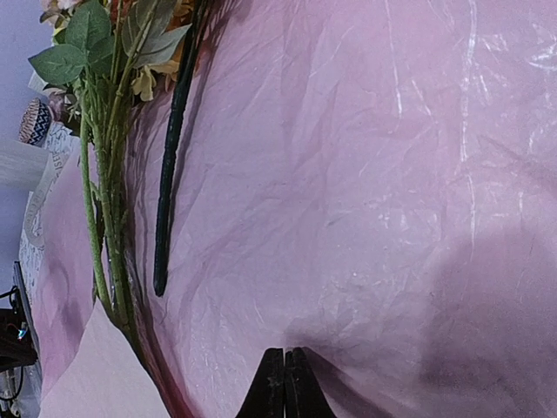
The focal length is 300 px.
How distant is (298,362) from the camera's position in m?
0.079

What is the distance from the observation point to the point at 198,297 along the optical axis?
0.472 feet

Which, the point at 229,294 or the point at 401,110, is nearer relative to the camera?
the point at 401,110

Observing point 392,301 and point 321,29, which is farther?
point 321,29

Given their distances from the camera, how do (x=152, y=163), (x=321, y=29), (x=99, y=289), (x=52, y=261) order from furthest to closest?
(x=52, y=261) > (x=152, y=163) > (x=99, y=289) > (x=321, y=29)

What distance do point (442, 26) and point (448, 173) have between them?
67mm

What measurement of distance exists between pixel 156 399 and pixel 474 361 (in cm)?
15.3

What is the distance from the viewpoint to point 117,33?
16.8 centimetres

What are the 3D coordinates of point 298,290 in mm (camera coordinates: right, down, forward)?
(7, 32, 112)

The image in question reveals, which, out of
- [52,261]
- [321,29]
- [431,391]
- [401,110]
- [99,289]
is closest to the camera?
[431,391]

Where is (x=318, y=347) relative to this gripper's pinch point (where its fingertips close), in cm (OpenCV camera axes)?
(1.3, 0.0, 0.8)

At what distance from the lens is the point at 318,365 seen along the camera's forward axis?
9.9 centimetres

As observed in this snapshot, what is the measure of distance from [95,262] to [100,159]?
6.6 centimetres

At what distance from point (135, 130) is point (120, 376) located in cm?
18.0

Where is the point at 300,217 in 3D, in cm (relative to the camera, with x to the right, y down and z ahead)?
(0.8, 0.4, 11.8)

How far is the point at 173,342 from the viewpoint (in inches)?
5.88

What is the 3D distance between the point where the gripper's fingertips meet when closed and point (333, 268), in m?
0.037

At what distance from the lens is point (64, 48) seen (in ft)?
0.499

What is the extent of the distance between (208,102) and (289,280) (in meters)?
0.118

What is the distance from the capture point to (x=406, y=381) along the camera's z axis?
82 mm

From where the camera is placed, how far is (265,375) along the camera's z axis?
0.073 metres

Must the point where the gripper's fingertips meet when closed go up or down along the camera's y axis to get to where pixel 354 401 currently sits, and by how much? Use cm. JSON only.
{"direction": "down", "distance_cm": 1.8}

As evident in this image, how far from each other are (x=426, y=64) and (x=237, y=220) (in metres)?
0.107

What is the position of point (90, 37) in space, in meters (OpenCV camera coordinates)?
(-0.141, -0.126, 0.164)

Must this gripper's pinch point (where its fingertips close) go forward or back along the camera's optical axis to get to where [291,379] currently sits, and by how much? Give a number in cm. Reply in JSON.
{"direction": "back", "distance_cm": 1.9}

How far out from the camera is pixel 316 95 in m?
0.123

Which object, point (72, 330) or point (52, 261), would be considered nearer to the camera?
point (72, 330)
